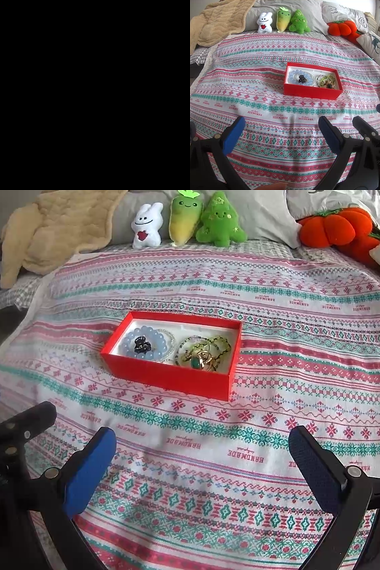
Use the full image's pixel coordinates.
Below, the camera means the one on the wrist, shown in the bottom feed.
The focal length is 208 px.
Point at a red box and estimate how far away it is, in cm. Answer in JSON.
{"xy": [168, 378], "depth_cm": 25.5}
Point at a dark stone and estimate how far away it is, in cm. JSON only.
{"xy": [195, 361], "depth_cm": 23.8}
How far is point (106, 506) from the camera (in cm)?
16.5
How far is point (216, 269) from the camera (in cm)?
42.6
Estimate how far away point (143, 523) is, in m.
0.155
